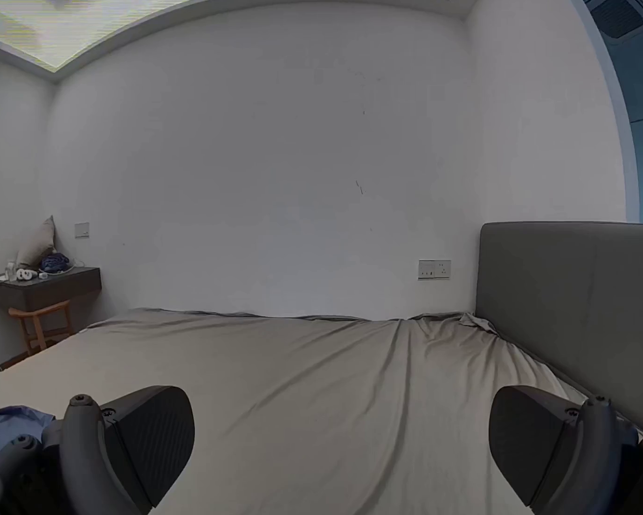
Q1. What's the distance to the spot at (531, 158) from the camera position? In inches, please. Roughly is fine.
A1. 35 inches, roughly.

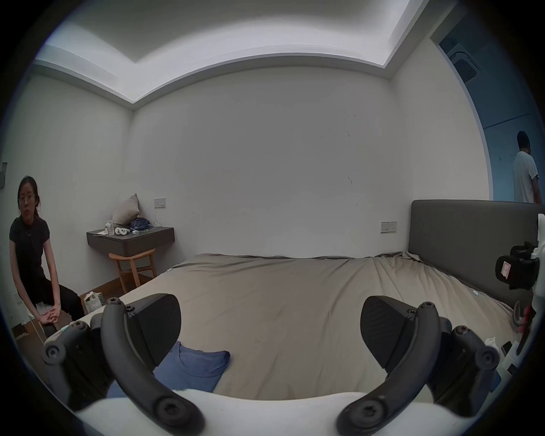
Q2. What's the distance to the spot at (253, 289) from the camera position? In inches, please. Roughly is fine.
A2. 32 inches, roughly.

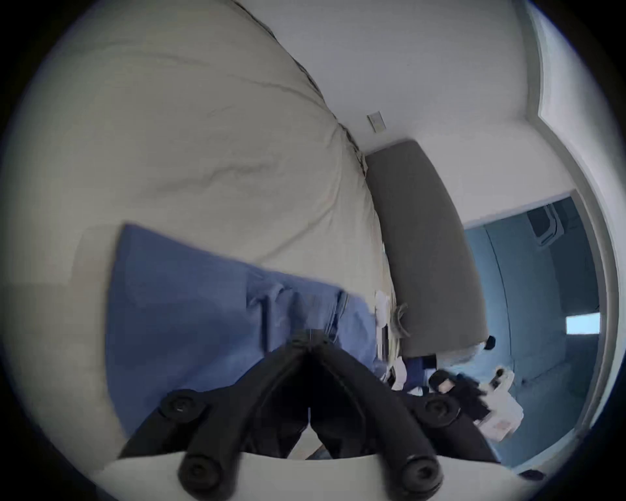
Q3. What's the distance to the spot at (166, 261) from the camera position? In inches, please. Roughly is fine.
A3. 5 inches, roughly.

